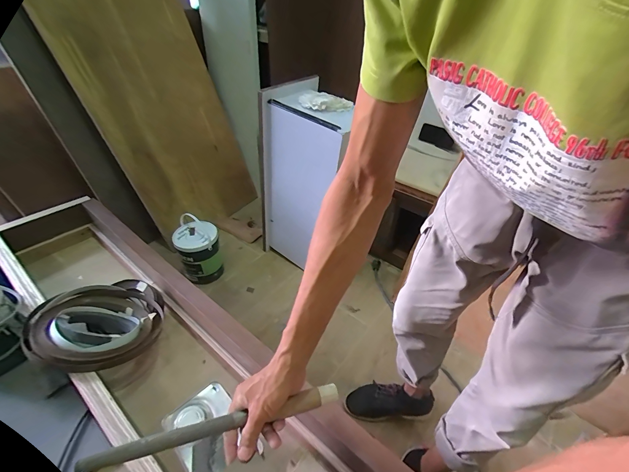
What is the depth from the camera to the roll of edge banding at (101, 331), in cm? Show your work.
Opposite edges: (20, 340), (164, 316)
Physical size across the view: about 36.5 cm
Apparent size = sqrt((164 - 20)^2 + (340 - 316)^2) = 146 px
Focal length: about 290 px
Distance from the camera = focal length * physical size / apparent size = 290 * 36.5 / 146 = 72.5 cm
